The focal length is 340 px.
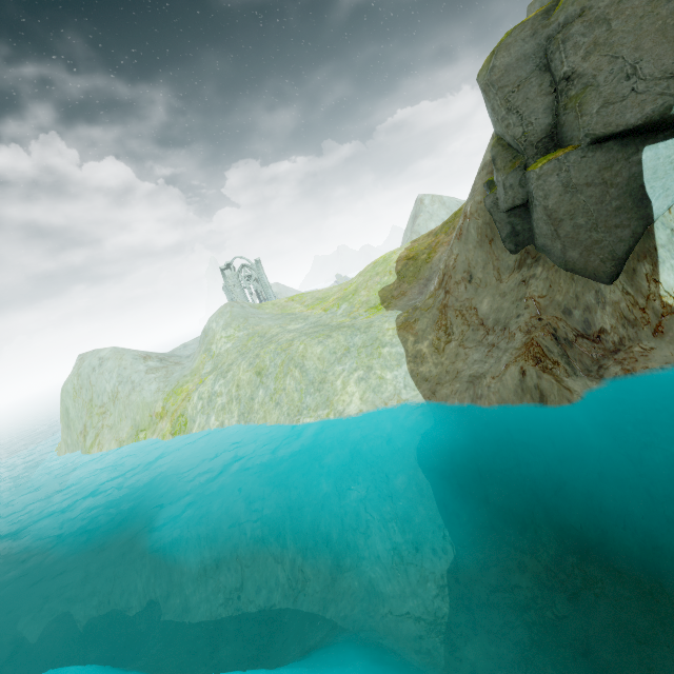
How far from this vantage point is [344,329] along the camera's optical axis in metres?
22.7

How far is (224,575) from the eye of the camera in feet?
56.5

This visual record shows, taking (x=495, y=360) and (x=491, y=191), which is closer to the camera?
(x=495, y=360)

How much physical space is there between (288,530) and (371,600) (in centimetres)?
523

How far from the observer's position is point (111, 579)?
848 inches

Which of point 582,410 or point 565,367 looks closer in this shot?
point 582,410

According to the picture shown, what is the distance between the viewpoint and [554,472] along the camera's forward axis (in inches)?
480

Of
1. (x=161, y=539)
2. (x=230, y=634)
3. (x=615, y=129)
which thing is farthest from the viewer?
(x=161, y=539)

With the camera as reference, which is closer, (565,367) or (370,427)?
(565,367)

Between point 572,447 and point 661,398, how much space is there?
3.25m

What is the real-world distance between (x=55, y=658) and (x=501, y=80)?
122ft

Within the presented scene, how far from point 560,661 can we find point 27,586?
33.3 metres

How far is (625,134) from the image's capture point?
38.4 feet

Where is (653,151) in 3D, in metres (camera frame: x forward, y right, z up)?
(12.07, 11.33, 6.66)

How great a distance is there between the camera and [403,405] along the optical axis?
16625mm

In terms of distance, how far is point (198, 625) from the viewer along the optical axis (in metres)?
16.1

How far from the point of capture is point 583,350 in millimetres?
13117

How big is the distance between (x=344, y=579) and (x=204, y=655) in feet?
24.3

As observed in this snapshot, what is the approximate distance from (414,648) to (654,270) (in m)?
15.7

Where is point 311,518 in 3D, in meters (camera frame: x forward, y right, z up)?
(15.65, -1.20, -8.44)

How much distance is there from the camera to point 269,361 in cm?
2359

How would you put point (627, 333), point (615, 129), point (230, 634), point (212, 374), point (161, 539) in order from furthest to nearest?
point (212, 374) → point (161, 539) → point (230, 634) → point (627, 333) → point (615, 129)

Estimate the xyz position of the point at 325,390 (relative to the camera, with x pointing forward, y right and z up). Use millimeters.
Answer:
(19734, -648, -3114)
